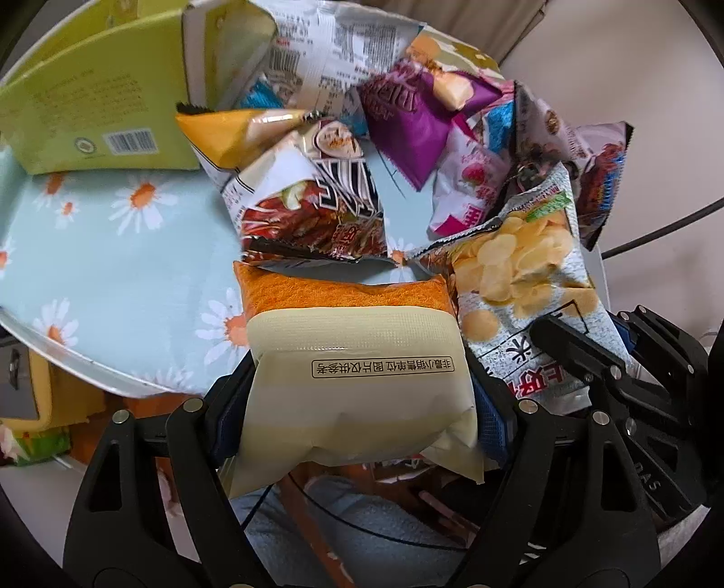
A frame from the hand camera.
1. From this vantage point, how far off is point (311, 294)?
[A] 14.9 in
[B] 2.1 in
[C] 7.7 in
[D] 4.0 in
D
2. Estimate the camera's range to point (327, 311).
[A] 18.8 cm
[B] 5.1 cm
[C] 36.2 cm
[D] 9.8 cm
D
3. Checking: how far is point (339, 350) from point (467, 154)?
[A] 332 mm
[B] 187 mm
B
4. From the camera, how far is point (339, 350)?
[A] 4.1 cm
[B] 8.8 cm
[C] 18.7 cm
B
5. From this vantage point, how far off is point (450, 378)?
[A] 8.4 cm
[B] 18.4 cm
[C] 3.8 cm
A
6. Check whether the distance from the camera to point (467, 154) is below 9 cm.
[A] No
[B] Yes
A
